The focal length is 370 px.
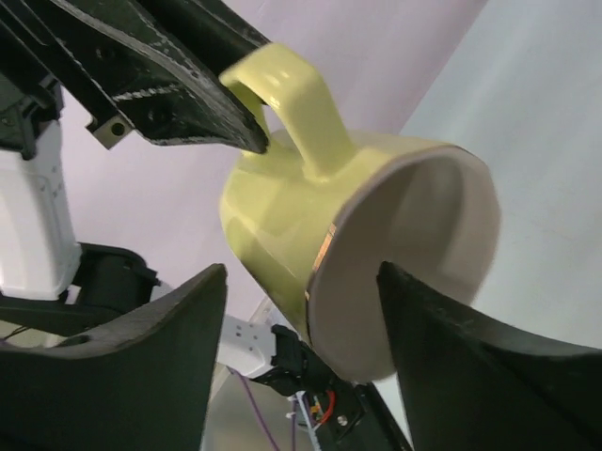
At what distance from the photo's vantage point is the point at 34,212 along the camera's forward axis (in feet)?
0.961

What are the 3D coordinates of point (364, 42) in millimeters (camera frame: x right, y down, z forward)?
(112, -352, 693)

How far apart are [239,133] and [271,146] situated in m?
0.012

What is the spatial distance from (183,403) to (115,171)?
66.9 centimetres

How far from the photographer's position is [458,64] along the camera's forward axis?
0.664 meters

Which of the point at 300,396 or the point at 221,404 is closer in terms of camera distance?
the point at 300,396

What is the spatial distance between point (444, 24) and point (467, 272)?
73.0 cm

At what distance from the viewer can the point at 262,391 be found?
2.473 ft

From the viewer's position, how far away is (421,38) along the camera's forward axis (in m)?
0.721

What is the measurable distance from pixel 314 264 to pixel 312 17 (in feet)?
2.174

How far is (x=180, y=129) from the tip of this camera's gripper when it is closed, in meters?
0.079

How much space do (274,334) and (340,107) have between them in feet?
1.505

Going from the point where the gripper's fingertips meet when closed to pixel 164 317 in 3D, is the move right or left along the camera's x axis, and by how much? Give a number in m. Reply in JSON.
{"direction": "left", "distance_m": 0.033}

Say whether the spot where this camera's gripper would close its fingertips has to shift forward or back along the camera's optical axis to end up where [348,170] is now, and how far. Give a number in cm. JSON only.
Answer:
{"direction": "back", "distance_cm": 4.0}

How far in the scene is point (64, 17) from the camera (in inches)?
5.25

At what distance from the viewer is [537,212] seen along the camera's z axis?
0.441m

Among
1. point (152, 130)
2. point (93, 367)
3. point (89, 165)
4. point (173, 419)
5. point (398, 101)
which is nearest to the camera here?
point (93, 367)

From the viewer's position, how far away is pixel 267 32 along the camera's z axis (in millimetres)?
637

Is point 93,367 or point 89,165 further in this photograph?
point 89,165

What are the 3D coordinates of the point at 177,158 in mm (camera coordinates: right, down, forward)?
(-241, -131, 690)

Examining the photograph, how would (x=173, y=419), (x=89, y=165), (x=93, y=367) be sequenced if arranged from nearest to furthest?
1. (x=93, y=367)
2. (x=173, y=419)
3. (x=89, y=165)

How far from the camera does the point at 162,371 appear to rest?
3.25 inches

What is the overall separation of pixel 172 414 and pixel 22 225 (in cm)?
29.7

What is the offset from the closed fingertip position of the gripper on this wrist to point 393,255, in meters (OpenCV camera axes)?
(0.041, -0.005, 0.017)

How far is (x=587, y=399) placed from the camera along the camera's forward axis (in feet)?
0.145

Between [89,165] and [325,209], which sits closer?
[325,209]

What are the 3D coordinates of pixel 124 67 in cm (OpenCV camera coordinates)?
(-7.3, -6.5, 14.7)
